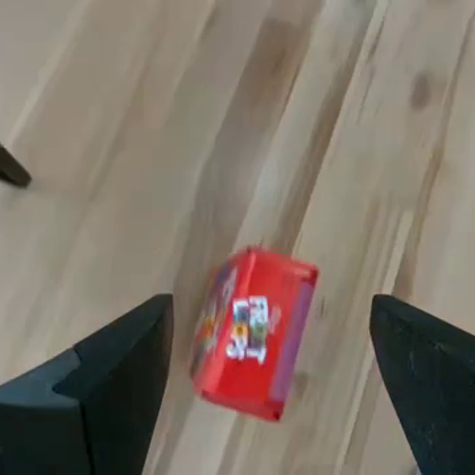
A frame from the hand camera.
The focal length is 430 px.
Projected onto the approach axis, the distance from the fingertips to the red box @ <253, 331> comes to 2.7 inches.
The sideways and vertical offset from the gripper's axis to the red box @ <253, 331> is 0.1 inches left and 1.9 inches down.
